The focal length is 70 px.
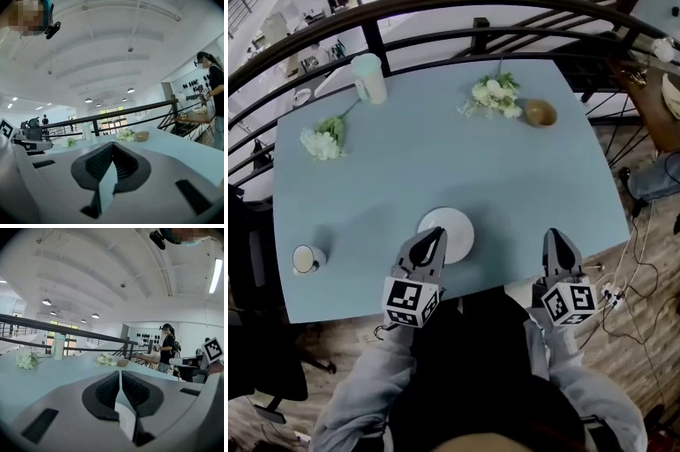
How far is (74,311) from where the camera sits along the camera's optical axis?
5312 millimetres

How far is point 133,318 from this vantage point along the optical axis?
11.440 feet

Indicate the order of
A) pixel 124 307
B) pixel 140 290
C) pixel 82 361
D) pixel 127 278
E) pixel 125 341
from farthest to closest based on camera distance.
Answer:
pixel 124 307 > pixel 140 290 > pixel 127 278 > pixel 125 341 > pixel 82 361

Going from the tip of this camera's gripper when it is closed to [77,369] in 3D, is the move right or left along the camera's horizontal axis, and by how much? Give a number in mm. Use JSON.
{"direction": "left", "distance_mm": 246}

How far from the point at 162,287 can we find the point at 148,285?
2.140 ft

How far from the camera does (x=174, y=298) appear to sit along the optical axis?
6.326 ft

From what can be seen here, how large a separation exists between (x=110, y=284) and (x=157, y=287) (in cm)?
229.8

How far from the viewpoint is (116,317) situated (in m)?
4.545

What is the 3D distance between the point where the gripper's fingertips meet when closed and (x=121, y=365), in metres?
0.493

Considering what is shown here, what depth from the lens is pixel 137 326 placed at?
192.89 inches

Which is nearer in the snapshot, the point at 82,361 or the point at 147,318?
the point at 82,361

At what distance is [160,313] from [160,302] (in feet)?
1.936

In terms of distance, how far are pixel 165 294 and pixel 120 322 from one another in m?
3.012

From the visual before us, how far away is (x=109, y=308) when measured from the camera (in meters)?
5.022

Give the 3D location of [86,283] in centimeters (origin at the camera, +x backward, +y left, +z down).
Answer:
(-281.1, 147.4, -302.7)

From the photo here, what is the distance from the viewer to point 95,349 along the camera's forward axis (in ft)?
3.043

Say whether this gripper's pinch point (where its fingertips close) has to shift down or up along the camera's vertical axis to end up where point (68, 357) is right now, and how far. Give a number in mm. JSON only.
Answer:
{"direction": "down", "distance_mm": 101}

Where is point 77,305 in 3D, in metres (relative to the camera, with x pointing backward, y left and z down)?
(-4.767, 2.888, -2.813)

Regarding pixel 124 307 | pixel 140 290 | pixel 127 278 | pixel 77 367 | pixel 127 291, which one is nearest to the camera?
pixel 77 367

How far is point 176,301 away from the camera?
1.882 m

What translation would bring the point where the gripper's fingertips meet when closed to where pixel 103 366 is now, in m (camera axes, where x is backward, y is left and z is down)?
(-0.394, 0.086, 0.161)

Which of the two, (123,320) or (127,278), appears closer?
(127,278)

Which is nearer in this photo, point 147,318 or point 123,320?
point 147,318

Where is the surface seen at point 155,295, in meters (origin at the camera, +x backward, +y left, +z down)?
(-2.566, -2.221, -2.354)

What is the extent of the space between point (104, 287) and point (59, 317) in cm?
459.3

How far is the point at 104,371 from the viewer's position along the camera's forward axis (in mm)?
428

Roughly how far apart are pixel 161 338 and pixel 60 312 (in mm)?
7984
